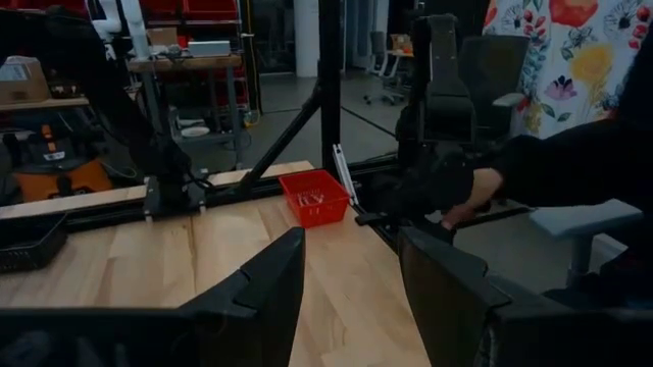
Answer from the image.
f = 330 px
range to the point at (265, 294): 0.06 metres
the point at (475, 232) camera depth: 2.07 metres
closer to viewer the point at (233, 191) vs the point at (101, 14): the point at (233, 191)
